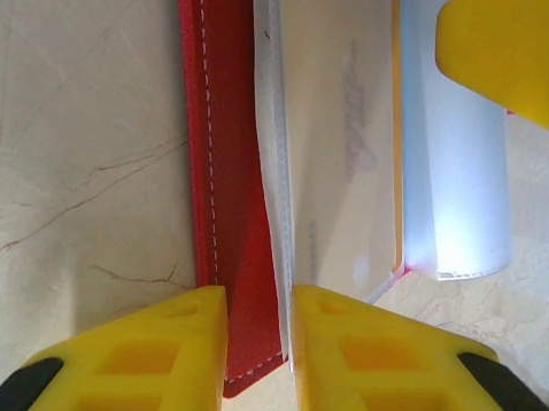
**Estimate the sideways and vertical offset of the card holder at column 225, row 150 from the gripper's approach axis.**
0.3 inches to the left, then 1.2 inches up

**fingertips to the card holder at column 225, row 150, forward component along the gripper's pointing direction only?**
Around 0.4 inches

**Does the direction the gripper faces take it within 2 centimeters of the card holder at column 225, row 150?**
No

